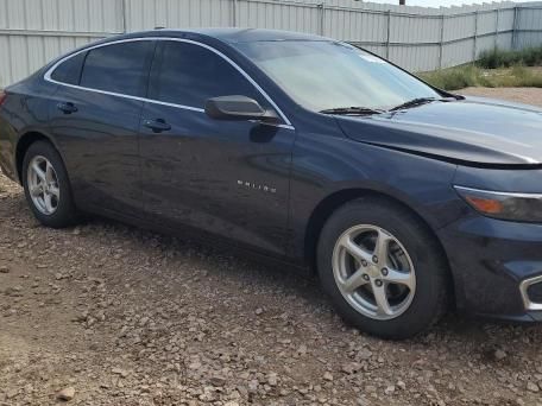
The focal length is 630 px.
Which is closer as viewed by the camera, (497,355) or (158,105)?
(497,355)

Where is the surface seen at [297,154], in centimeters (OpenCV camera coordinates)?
(15, -26, 341)

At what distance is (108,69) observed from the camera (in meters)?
4.66

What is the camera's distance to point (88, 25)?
498 inches

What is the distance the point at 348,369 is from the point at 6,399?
5.08 ft

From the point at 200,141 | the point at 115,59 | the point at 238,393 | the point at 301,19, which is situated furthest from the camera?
the point at 301,19

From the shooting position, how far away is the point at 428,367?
3013mm

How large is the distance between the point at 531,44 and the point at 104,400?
31.1m

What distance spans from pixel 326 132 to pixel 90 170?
81.0 inches

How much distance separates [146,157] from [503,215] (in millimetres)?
2368

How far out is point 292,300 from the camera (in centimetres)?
377

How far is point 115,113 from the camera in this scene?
14.5 ft

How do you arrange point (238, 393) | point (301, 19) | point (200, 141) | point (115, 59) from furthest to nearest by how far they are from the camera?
point (301, 19), point (115, 59), point (200, 141), point (238, 393)

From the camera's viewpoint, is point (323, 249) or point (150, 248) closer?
point (323, 249)

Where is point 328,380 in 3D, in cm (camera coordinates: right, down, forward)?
(27, 83, 295)

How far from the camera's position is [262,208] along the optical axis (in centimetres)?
361

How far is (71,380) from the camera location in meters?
3.03

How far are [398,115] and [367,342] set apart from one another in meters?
1.26

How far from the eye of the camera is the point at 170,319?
3600 millimetres

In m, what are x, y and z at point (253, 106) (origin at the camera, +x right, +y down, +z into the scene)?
(-0.10, -0.54, 3.49)

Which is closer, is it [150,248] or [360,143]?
[360,143]

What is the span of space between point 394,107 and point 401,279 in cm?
119

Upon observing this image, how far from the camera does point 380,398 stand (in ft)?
9.23
